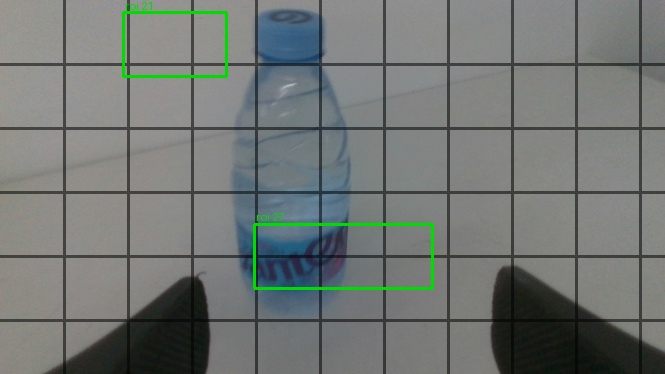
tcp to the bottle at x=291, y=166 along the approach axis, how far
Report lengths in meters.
around 0.119 metres

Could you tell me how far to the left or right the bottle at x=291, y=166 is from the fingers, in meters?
left: 0.025 metres

